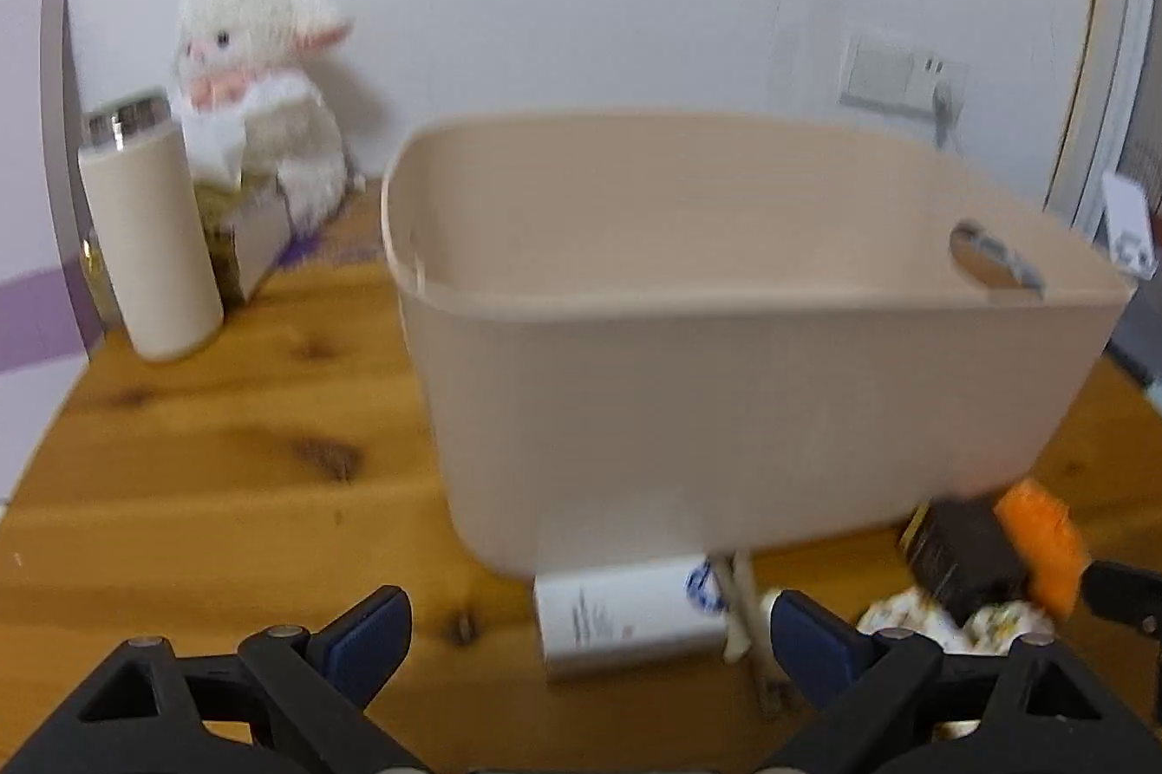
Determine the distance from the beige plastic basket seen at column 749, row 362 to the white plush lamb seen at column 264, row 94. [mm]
430 mm
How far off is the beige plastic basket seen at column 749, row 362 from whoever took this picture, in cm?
16.0 cm
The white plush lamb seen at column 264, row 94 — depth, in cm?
38.3 cm
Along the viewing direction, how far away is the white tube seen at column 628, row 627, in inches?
7.8 in
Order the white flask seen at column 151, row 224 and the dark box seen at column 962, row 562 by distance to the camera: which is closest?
the dark box
